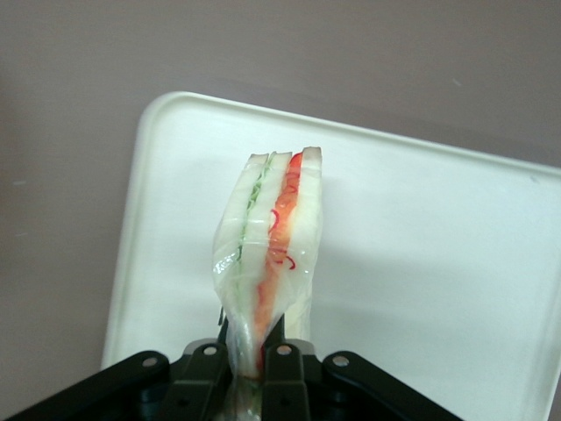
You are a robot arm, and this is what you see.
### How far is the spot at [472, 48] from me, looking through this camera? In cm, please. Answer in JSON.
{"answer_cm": 27.8}

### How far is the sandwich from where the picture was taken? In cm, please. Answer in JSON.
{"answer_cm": 14.5}

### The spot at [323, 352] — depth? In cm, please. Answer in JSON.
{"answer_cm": 29.4}

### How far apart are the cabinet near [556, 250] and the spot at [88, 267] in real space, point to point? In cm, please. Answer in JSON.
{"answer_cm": null}

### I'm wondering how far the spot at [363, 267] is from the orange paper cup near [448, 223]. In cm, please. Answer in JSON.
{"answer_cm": null}

